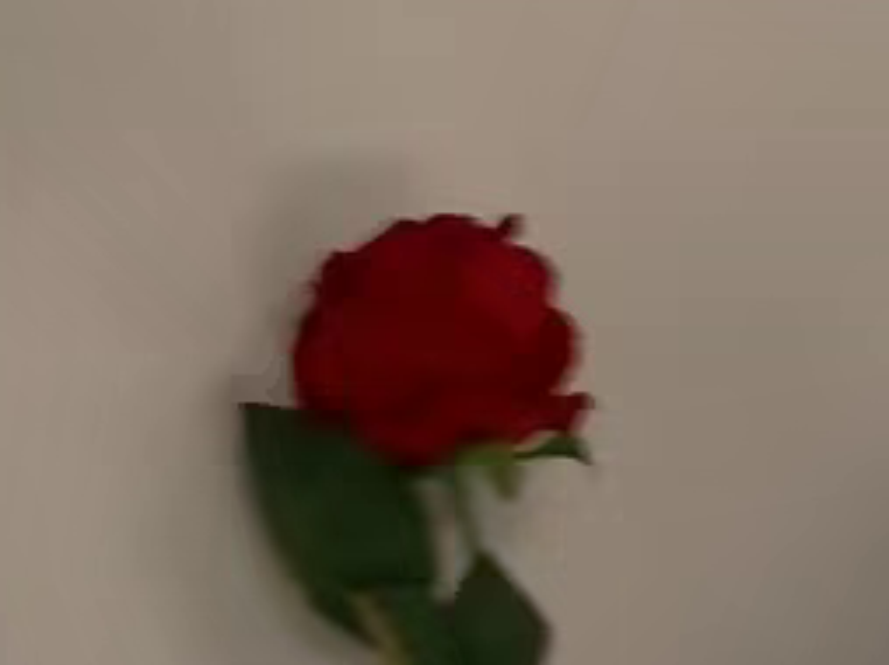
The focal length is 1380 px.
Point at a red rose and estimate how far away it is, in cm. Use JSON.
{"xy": [442, 334], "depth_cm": 34.9}
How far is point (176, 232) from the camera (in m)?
0.389
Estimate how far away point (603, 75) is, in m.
0.517
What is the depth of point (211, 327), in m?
0.382
